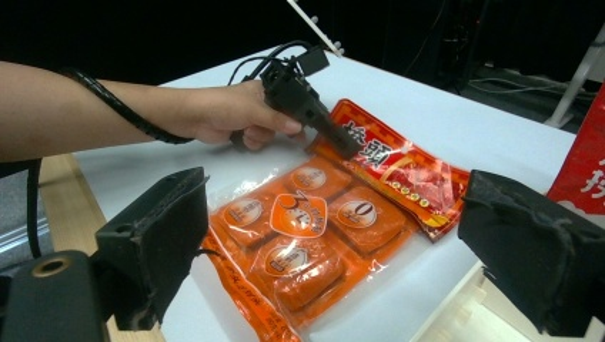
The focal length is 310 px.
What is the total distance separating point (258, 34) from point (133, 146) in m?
1.17

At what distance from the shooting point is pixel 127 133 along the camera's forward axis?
1.073 feet

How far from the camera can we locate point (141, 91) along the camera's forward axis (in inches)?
12.55

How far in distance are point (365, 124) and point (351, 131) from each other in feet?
0.06

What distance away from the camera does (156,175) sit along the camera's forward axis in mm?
373

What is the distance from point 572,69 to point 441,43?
813 mm

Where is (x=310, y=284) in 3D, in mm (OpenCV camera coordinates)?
(7, 85, 233)

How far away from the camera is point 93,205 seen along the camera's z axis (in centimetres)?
34.7

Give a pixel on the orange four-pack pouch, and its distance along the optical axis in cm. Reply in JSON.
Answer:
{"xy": [300, 235], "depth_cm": 26.5}

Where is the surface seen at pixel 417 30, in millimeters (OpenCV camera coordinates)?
(541, -658, 1435)

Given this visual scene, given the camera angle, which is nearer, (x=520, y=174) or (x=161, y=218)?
(x=161, y=218)

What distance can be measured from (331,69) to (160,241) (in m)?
0.57

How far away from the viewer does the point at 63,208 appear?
35.0cm

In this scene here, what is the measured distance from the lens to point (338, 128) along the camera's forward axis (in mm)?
340

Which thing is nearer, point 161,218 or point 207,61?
point 161,218

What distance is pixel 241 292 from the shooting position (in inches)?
9.07

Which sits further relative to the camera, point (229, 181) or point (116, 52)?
point (116, 52)

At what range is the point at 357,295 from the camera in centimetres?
24.6
